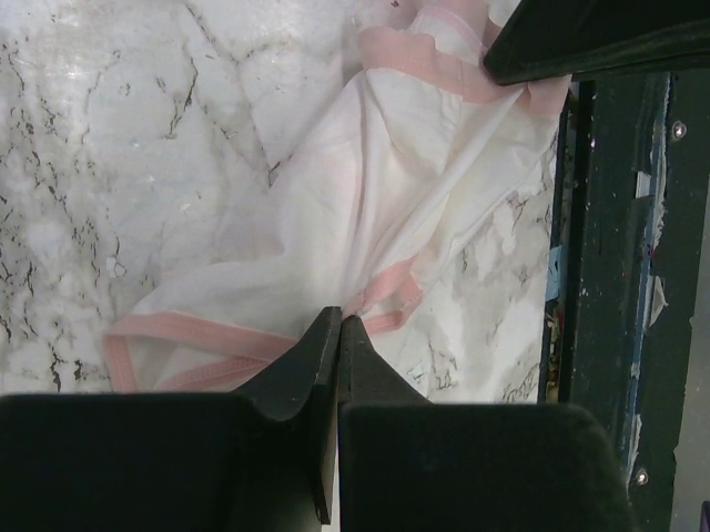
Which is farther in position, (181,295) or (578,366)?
(578,366)

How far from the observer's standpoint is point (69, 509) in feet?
0.096

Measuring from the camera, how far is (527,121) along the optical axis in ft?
0.517

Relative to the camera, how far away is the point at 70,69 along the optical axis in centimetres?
13.8

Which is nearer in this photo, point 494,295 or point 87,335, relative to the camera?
point 87,335

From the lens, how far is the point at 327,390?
0.085 metres

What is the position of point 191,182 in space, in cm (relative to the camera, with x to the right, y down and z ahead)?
(-6.1, -3.3, 15.8)

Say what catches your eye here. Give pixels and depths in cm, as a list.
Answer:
- cream cloth (377, 211): 15.3 cm

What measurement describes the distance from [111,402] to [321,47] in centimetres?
17.2

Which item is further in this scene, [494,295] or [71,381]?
[494,295]

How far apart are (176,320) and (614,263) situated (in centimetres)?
25.8

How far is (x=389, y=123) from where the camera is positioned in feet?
0.496

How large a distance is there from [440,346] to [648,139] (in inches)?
7.61

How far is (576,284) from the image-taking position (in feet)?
0.870

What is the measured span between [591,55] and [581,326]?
0.608 ft

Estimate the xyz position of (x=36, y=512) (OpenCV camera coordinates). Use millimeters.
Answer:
(-22, 16, 29)

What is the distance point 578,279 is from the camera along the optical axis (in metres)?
0.264

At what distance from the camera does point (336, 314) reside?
13.9 centimetres
